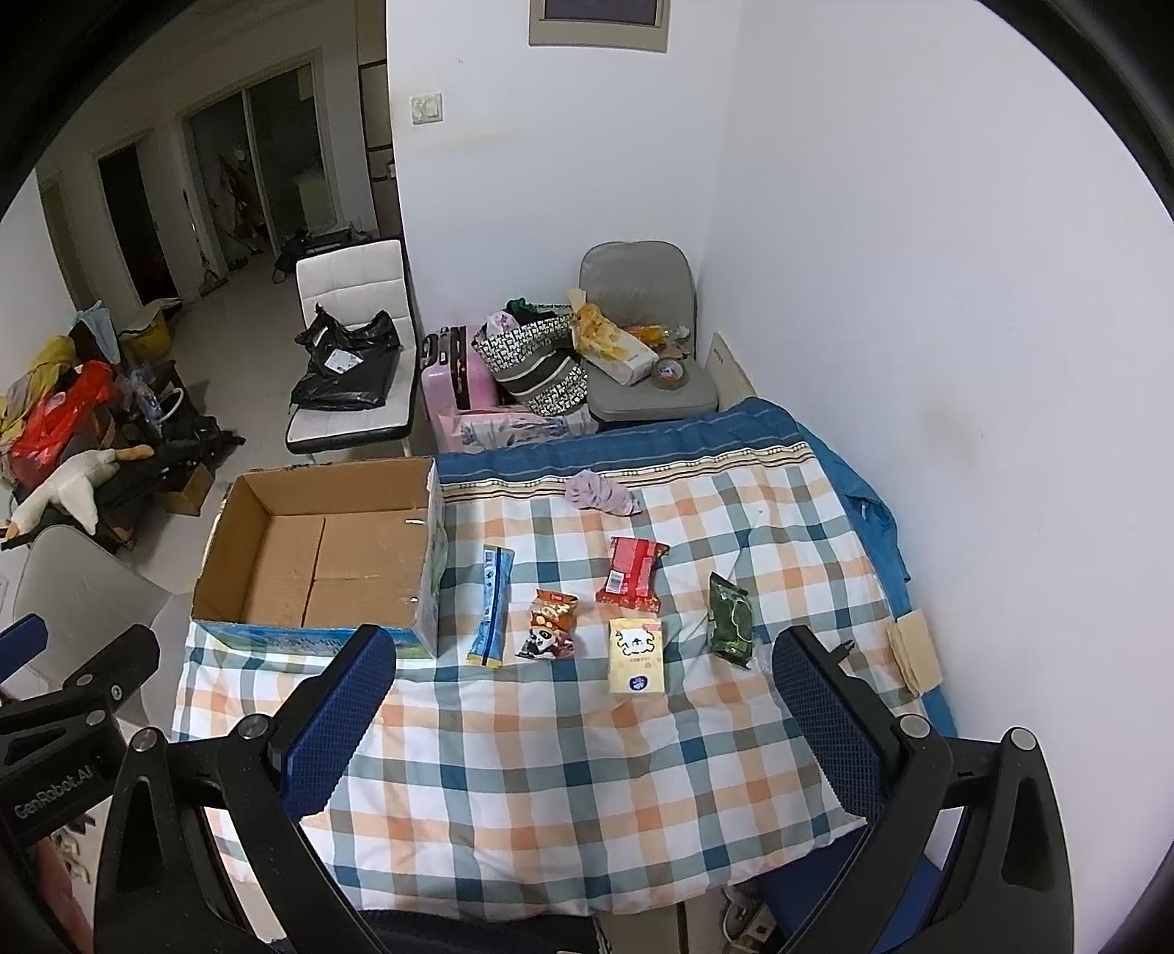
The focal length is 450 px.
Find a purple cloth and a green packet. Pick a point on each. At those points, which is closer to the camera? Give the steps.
Purple cloth: pixel (601, 493), depth ~ 69.8 cm
Green packet: pixel (728, 618), depth ~ 56.1 cm
Compare the depths: 56.1 < 69.8
Closer: green packet
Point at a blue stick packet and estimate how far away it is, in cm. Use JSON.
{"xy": [491, 605], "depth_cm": 57.2}
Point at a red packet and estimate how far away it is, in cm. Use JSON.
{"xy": [632, 571], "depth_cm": 60.8}
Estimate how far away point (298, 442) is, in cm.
121.2
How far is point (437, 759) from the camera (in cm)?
45.3
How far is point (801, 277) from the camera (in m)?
0.85
